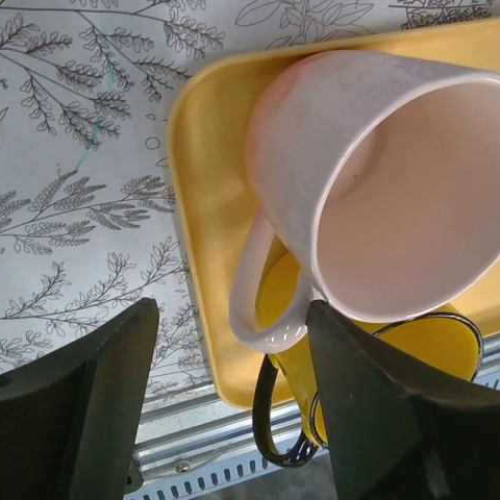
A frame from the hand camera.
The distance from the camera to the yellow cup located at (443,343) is 182 millimetres.
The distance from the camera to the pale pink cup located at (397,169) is 183 millimetres.
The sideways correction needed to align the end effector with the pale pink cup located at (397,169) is 75 millimetres to the right.
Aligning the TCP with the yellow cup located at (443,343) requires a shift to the right.
